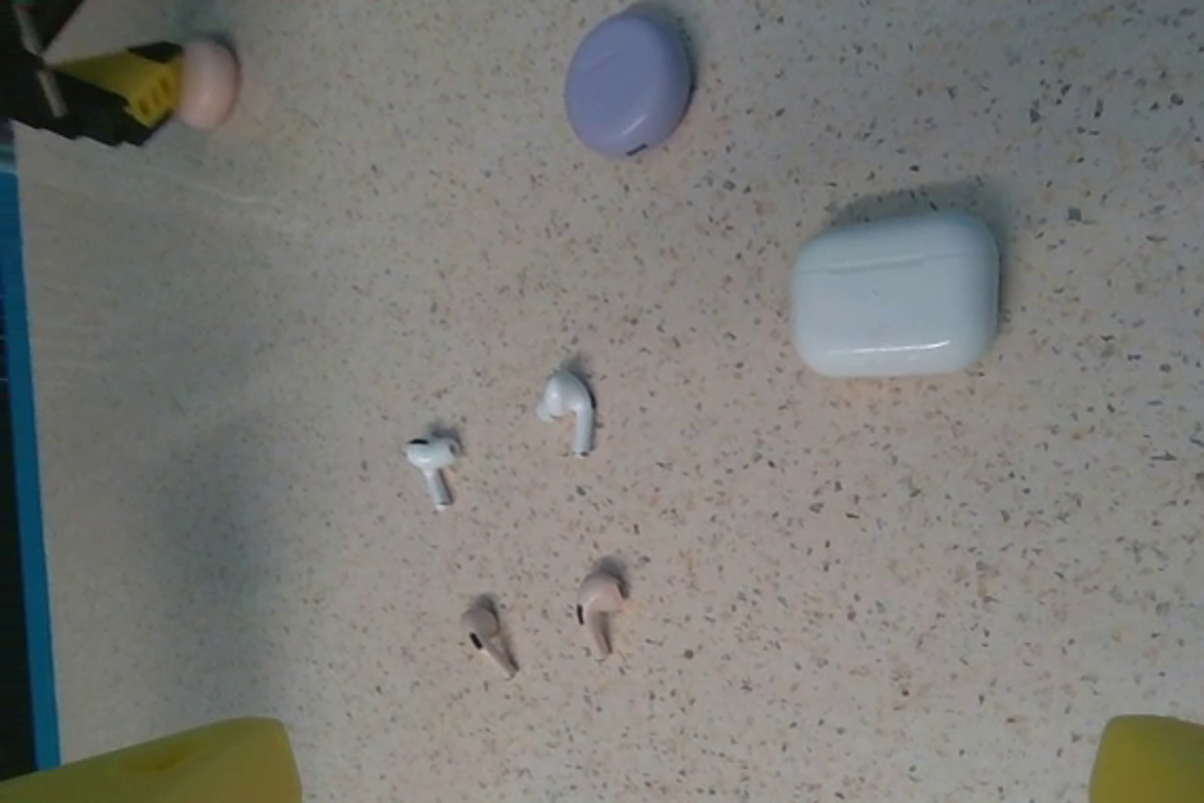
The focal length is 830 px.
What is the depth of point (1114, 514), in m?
0.21
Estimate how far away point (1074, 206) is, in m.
0.22
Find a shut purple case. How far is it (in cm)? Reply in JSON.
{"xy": [630, 83], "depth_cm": 28.3}
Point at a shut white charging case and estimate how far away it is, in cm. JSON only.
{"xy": [894, 296], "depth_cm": 22.7}
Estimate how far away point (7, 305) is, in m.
0.69
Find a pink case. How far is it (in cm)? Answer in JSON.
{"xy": [205, 83], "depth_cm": 45.6}
